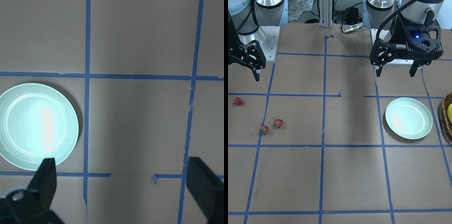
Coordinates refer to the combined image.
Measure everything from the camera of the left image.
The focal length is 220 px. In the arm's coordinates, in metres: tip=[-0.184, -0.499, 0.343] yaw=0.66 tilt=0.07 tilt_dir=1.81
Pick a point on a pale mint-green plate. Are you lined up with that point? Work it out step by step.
Pale mint-green plate: at (33, 125)
Spot straight below the gripper: (109, 106)
Gap right in the image: about -0.174 m
Gap up in the image: about -0.040 m
Image right, in the arm's axes = (cos(yaw), sin(yaw)) = (cos(0.66), sin(0.66)) = (0.790, 0.613)
Image up, in the arm's axes = (-sin(yaw), cos(yaw)) = (-0.613, 0.790)
Move = gap right * image right + gap up * image up = -0.174 * (0.790, 0.613) + (-0.040) * (-0.613, 0.790) = (-0.113, -0.138) m
Target = tip + move = (-0.184, -0.499) + (-0.113, -0.138) = (-0.297, -0.637) m
Distance to move = sqrt((-0.113)^2 + (-0.138)^2) = 0.178 m
Lined up (within 0.02 m)? 0.178 >= 0.02, so no
